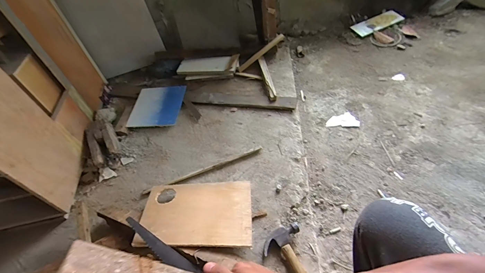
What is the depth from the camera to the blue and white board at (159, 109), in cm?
117.8
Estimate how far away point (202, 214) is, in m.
0.783
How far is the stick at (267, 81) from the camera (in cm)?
118.8
